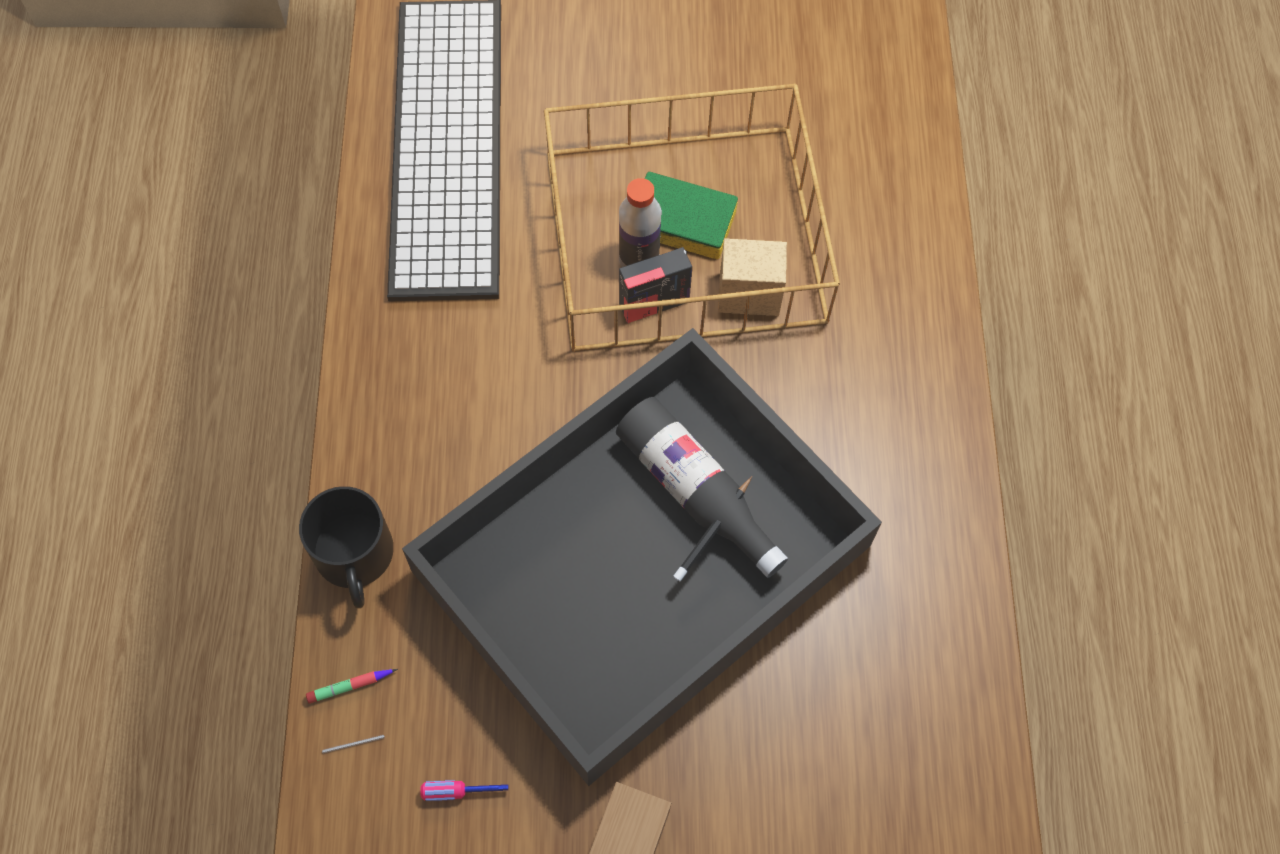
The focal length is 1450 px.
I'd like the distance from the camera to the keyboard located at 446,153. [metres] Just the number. 1.77
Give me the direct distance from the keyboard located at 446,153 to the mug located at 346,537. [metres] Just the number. 0.50
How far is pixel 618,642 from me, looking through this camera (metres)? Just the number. 1.53
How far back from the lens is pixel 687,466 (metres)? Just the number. 1.55
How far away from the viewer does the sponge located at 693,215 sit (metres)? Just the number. 1.71
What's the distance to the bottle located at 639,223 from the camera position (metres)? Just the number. 1.62
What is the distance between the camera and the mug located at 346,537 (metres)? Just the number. 1.57
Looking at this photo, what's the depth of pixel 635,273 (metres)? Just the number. 1.62
